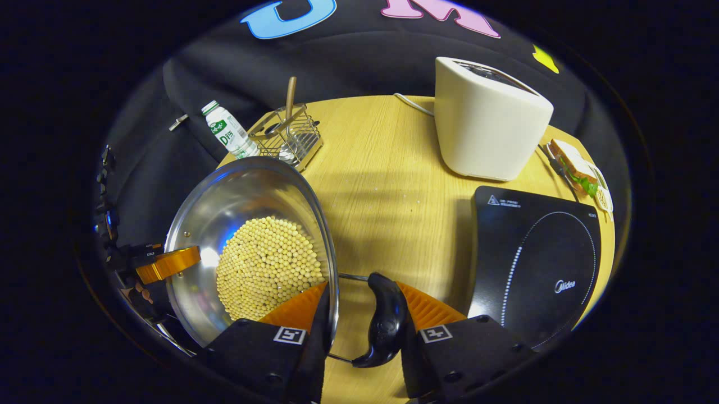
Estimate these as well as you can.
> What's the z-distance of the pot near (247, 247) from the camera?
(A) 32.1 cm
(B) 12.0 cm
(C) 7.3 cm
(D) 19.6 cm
D
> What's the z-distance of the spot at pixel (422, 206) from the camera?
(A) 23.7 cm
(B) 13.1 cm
A
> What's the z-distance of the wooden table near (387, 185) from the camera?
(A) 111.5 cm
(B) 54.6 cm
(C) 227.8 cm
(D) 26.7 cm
D
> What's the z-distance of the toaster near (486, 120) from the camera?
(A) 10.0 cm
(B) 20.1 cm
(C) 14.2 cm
C
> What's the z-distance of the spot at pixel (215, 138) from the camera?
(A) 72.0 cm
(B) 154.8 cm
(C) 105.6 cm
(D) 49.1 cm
D
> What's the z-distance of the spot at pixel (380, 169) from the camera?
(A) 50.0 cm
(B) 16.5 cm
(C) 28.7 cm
C
